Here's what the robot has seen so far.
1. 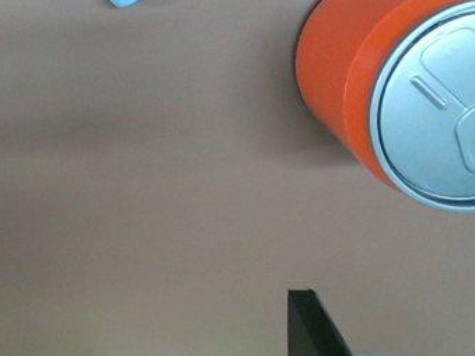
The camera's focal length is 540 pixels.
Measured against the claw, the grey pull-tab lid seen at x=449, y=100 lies right.
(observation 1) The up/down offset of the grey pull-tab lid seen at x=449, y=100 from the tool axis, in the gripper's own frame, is 3.4cm up.
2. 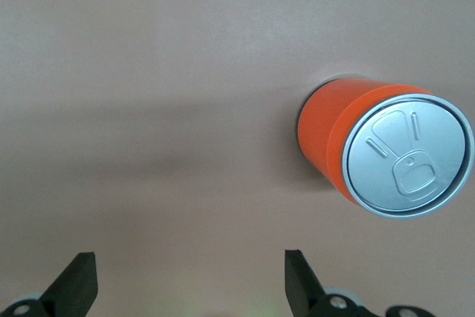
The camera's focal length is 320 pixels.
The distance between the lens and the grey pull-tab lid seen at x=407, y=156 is 40.0cm.
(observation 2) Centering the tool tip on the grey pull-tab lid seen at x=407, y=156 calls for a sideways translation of 25.9cm right.
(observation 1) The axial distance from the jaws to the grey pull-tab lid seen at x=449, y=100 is 23.5cm.
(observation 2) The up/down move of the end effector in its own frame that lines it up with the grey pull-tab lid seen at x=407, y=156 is 0.9cm up.
